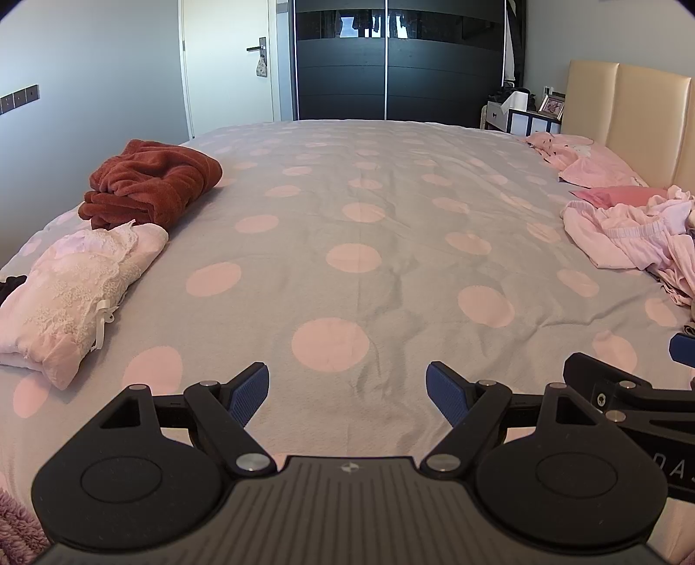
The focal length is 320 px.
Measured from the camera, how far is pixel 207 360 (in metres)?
0.282

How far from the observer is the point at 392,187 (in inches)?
25.55

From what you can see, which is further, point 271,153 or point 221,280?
point 271,153

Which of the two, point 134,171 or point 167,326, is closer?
point 167,326

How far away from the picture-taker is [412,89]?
2081 mm

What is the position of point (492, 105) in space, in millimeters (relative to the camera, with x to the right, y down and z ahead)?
(916, -1177, 1705)

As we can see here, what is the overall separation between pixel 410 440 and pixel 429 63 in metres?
2.524

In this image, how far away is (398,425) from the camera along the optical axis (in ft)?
0.781

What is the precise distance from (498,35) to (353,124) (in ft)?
5.434

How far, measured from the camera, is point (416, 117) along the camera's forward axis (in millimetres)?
2213

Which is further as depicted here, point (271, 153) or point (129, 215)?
point (271, 153)

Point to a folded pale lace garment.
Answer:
(83,287)

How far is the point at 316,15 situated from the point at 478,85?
1340mm

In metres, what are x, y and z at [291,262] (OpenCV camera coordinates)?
(-0.077, -0.034, 0.416)

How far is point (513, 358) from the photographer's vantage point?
0.287 m

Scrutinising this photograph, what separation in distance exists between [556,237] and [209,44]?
2812 millimetres

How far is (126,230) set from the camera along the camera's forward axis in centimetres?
41.8

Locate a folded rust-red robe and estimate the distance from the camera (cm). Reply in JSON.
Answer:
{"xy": [152, 183], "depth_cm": 43.9}

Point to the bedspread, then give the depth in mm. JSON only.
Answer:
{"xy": [348, 217], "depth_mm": 523}

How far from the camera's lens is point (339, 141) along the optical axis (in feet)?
3.353
